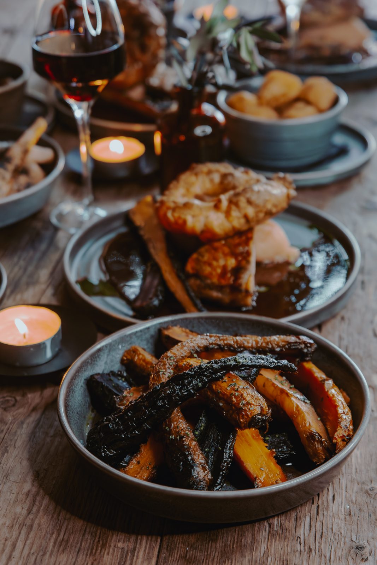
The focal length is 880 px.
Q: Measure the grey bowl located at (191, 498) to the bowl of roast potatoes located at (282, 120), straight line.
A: It comes to 55.5 cm.
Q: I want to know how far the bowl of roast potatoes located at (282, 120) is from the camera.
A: 99.8 cm.
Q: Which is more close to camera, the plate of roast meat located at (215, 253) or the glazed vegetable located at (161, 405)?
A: the glazed vegetable
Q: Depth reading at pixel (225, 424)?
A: The camera is 61.3 cm from pixel (225, 424).
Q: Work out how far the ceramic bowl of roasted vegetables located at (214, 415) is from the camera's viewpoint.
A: Approximately 62.1 cm.
